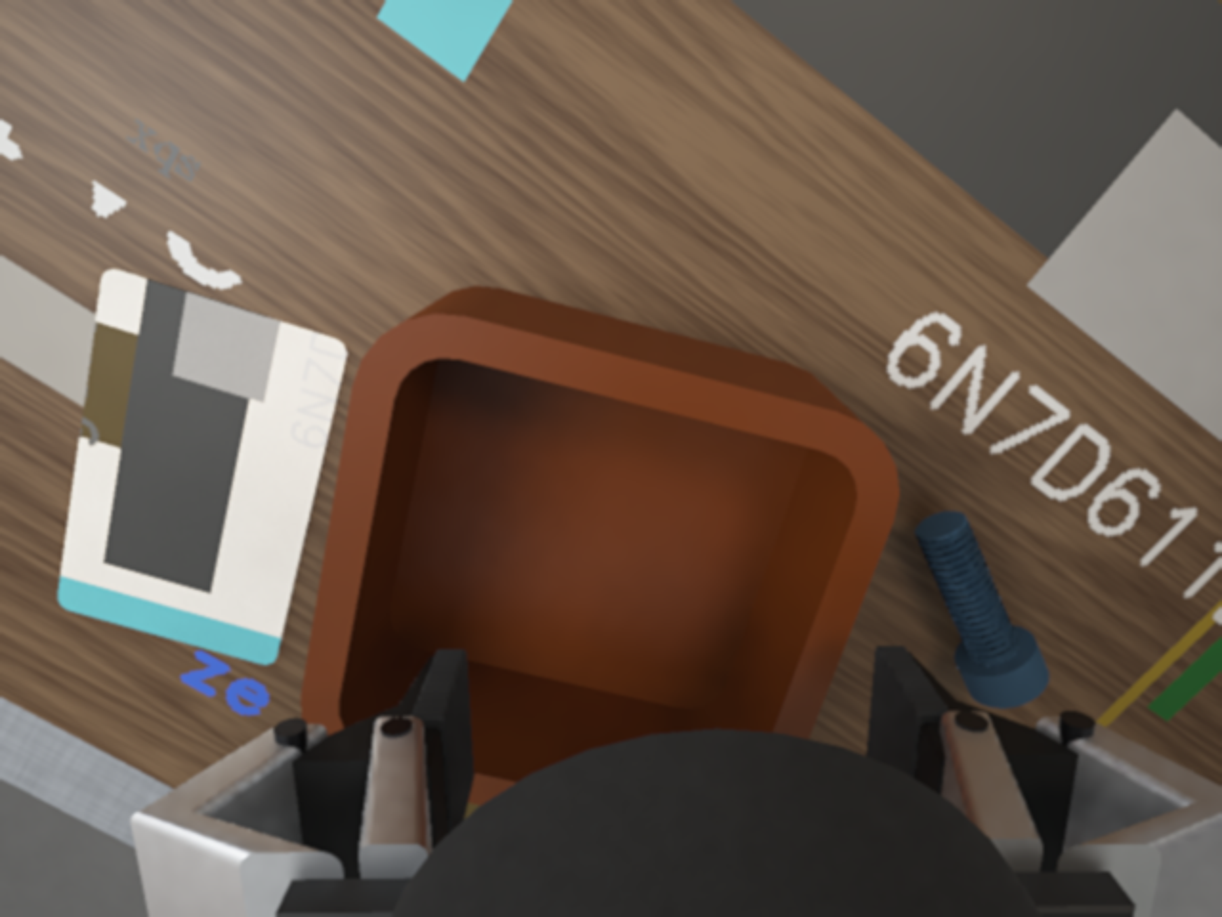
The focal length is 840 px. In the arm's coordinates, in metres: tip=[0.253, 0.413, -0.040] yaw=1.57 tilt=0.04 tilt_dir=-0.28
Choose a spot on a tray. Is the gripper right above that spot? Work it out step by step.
Tray: at (590, 532)
Going straight down, the gripper lands at: (656, 575)
Gap right in the picture ≈ -0.016 m
Gap up in the picture ≈ 0.011 m
Picture right, in the arm's axes = (cos(yaw), sin(yaw)) = (cos(1.57), sin(1.57)) = (0.001, 1.000)
Picture up, in the arm's axes = (-sin(yaw), cos(yaw)) = (-1.000, 0.001)
Move = gap right × picture right + gap up × picture up = -0.016 × (0.001, 1.000) + 0.011 × (-1.000, 0.001) = (-0.011, -0.016) m
New position = tip + move = (0.253, 0.413) + (-0.011, -0.016) = (0.242, 0.397) m
Length of the move = √((-0.011)² + (-0.016)²) = 0.019 m
Lined up (within 0.02 m)? 0.019 < 0.02, so yes
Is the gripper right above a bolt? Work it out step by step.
Bolt: at (980, 618)
Going straight down, the gripper lands at: (656, 575)
Gap right in the picture ≈ 0.072 m
Gap up in the picture ≈ -0.006 m
Picture right, in the arm's axes = (cos(yaw), sin(yaw)) = (cos(1.57), sin(1.57)) = (0.001, 1.000)
Picture up, in the arm's axes = (-sin(yaw), cos(yaw)) = (-1.000, 0.001)
Move = gap right × picture right + gap up × picture up = 0.072 × (0.001, 1.000) + (-0.006) × (-1.000, 0.001) = (0.006, 0.072) m
New position = tip + move = (0.253, 0.413) + (0.006, 0.072) = (0.259, 0.485) m
Length of the move = √(0.006² + 0.072²) = 0.072 m
Lined up (within 0.02 m)? 0.072 ≥ 0.02, so no
